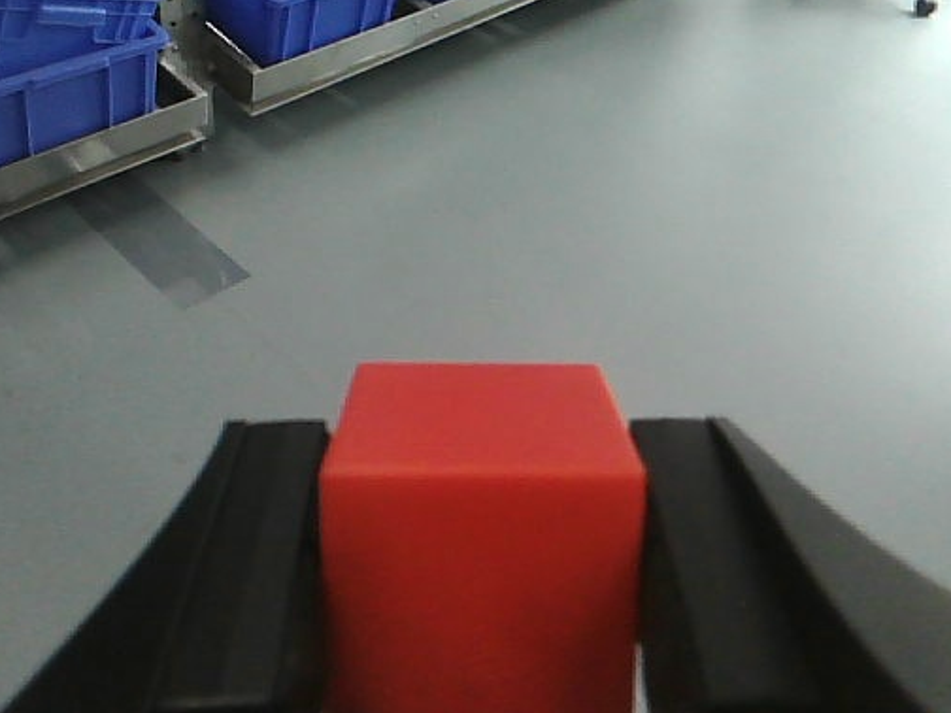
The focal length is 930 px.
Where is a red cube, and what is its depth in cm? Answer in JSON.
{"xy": [483, 502], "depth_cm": 10.0}
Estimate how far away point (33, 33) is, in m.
1.329
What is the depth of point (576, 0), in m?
2.688
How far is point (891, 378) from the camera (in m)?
1.573
